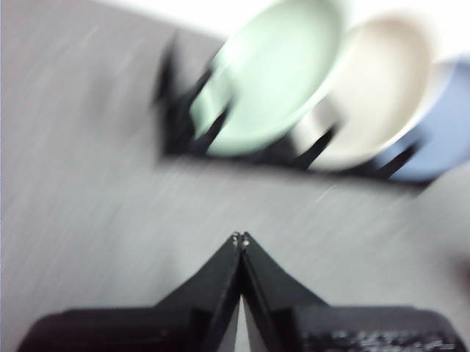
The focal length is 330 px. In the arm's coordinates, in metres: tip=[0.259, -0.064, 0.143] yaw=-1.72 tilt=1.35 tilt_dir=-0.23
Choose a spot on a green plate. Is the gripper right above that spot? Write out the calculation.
Green plate: at (275, 73)
Going straight down, the gripper lands: below the picture
Gap right in the picture ≈ 0.042 m
Gap up in the picture ≈ 0.281 m
Picture right, in the arm's axes = (cos(yaw), sin(yaw)) = (cos(-1.72), sin(-1.72)) = (-0.149, -0.989)
Picture up, in the arm's axes = (-sin(yaw), cos(yaw)) = (0.989, -0.149)
Move = gap right × picture right + gap up × picture up = 0.042 × (-0.149, -0.989) + 0.281 × (0.989, -0.149) = (0.272, -0.083) m
Goal = tip + move = (0.259, -0.064) + (0.272, -0.083) = (0.531, -0.147) m
Distance to move = √(0.272² + (-0.083)²) = 0.284 m
Lined up (within 0.02 m)? 0.284 ≥ 0.02, so no
